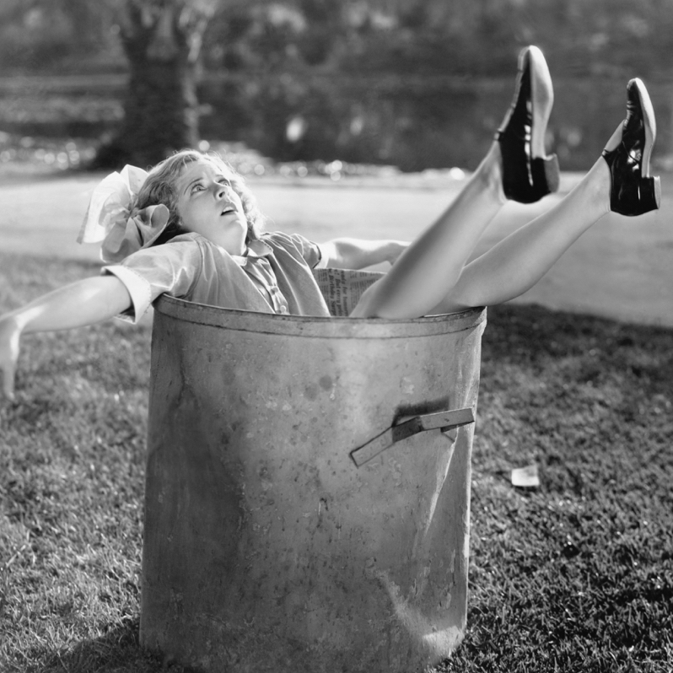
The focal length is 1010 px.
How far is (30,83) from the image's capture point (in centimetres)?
2194

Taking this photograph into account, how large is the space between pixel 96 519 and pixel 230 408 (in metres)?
1.17

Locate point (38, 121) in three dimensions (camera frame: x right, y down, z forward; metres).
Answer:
(-4.87, -3.51, 16.50)

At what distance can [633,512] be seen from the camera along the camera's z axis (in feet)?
10.0

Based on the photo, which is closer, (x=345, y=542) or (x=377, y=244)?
(x=345, y=542)

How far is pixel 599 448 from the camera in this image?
11.6 ft

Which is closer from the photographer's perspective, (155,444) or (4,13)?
(155,444)

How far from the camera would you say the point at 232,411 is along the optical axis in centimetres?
196

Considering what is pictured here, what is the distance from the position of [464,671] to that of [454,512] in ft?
1.22

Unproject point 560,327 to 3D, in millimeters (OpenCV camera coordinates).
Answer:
(1105, -44, 4980)

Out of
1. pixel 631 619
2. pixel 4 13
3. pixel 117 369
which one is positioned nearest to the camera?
pixel 631 619

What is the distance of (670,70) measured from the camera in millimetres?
21828

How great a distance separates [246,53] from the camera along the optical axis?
22047mm

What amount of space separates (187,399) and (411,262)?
52 cm

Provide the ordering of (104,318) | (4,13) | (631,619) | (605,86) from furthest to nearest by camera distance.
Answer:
(605,86) → (4,13) → (631,619) → (104,318)

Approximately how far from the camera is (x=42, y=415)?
147 inches

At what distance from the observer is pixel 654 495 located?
317cm

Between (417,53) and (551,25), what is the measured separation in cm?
304

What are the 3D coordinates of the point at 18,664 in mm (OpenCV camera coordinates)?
(-706, 729, 2244)

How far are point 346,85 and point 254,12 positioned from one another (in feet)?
21.4

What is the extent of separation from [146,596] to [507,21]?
828 inches

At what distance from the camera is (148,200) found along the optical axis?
240cm
